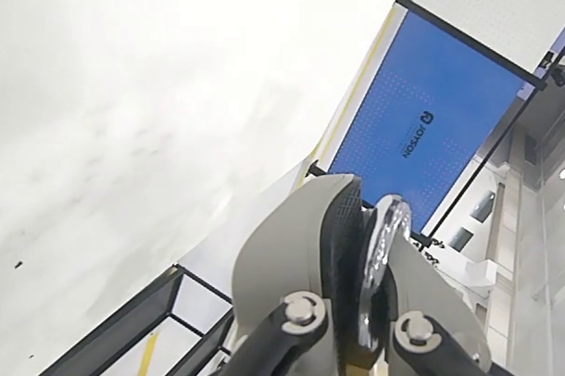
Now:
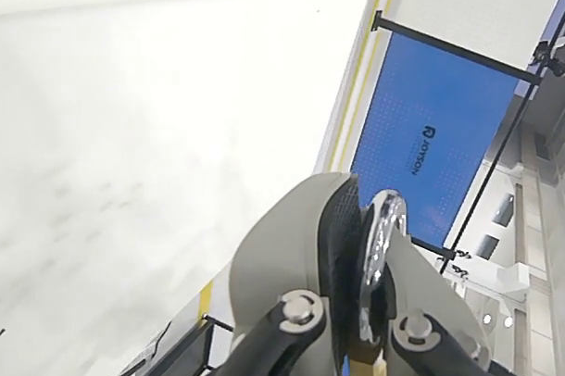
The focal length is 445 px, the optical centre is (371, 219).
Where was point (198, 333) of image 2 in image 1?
[166, 281]
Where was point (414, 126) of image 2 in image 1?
[413, 109]
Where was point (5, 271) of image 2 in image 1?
[33, 205]
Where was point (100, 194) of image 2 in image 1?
[134, 140]
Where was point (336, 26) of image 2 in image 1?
[374, 1]
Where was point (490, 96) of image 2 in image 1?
[493, 93]
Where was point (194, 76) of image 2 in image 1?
[242, 33]
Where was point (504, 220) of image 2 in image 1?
[481, 216]
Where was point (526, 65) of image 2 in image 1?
[534, 68]
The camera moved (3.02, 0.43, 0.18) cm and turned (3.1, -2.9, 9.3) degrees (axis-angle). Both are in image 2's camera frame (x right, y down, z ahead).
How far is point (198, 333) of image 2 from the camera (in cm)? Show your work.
Match in image 1: (166, 281)
Lens distortion: small
With the camera's turn undone = (166, 281) rotated by (-3.1, 2.9, -9.3) degrees = (205, 334)
Parallax in x = 205 - 198 = 7 px, too small to triangulate
Estimated depth ≈ 225.2 cm
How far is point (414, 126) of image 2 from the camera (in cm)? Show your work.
Match in image 1: (413, 109)
Lens distortion: small
With the camera's turn undone = (413, 109) rotated by (-3.1, 2.9, -9.3) degrees = (419, 127)
Parallax in x = 419 - 414 = 5 px, too small to triangulate
Estimated depth ≈ 322.4 cm
